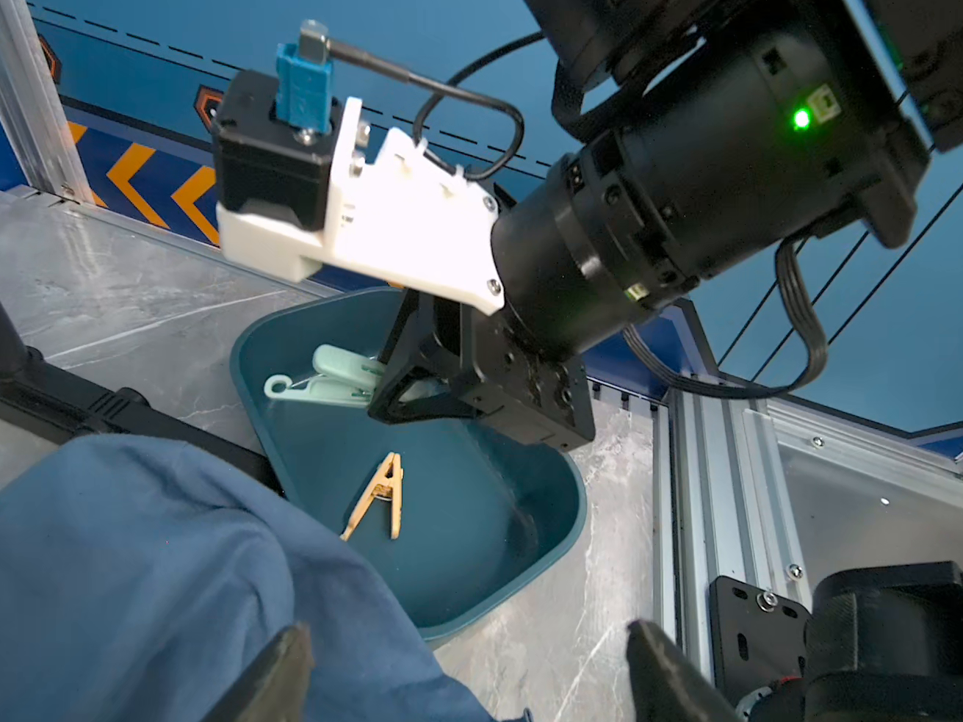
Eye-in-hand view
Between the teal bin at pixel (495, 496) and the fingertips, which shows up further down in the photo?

the fingertips

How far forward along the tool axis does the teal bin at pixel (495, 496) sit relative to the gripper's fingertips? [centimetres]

22.7 cm

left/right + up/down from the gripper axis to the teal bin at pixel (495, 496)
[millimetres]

right by 16 mm and down by 157 mm

